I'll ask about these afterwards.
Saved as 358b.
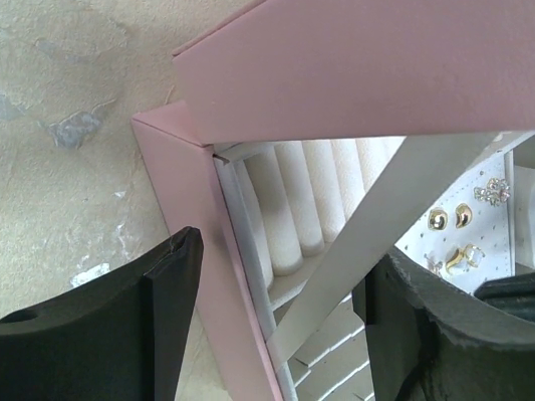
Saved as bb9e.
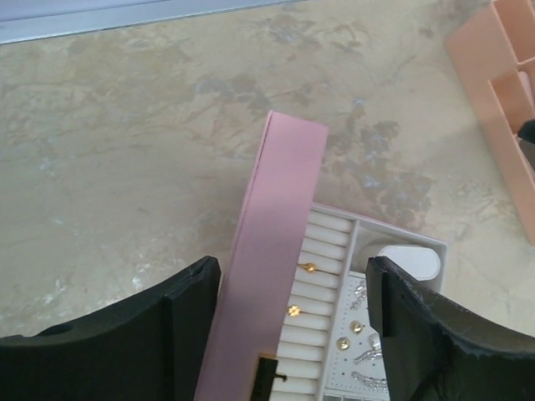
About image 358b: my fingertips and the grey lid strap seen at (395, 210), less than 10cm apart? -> yep
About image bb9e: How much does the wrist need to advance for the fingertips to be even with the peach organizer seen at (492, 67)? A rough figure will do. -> 36cm
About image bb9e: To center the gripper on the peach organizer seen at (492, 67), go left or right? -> right
